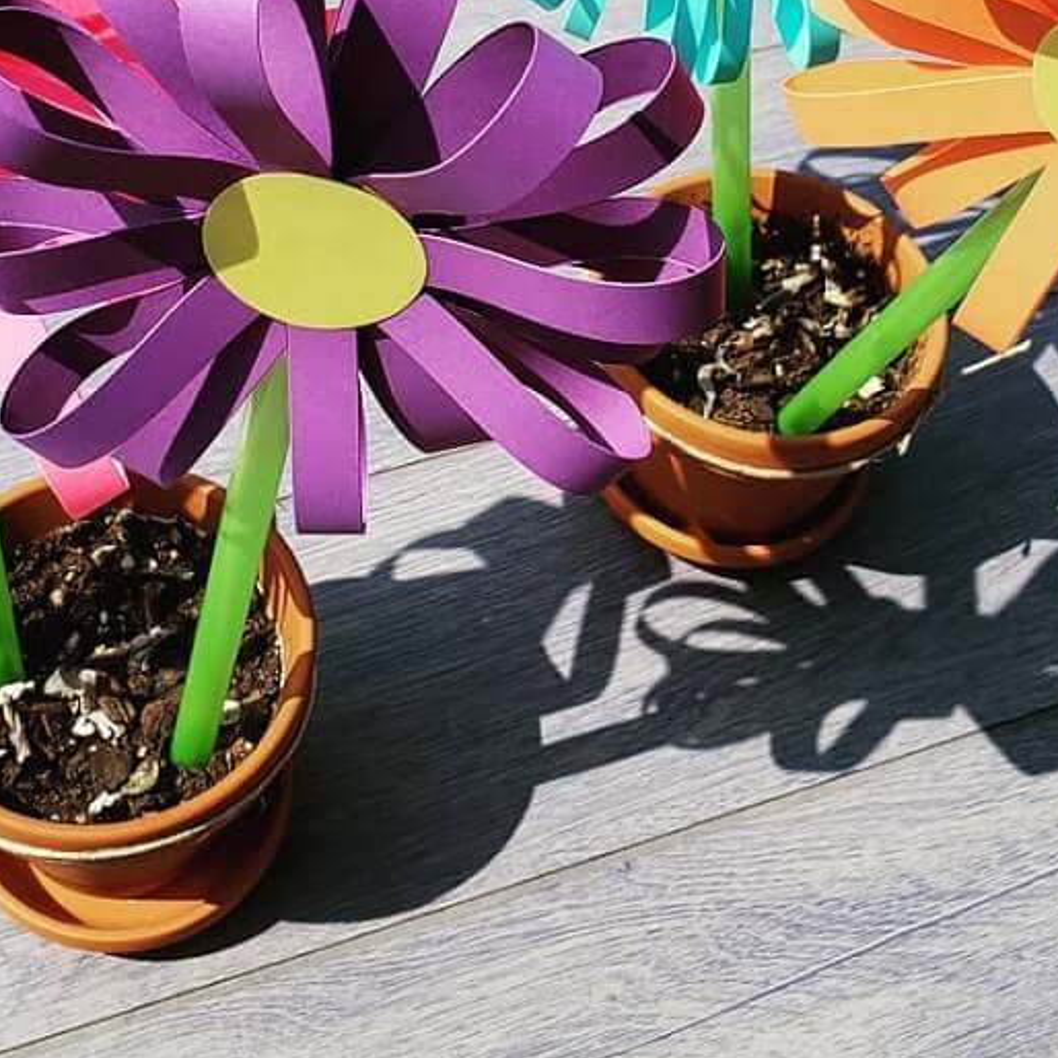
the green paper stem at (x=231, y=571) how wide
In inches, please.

0.4 inches.

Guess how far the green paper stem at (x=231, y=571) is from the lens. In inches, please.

27.5 inches.

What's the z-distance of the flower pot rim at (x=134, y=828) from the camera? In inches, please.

28.1 inches.

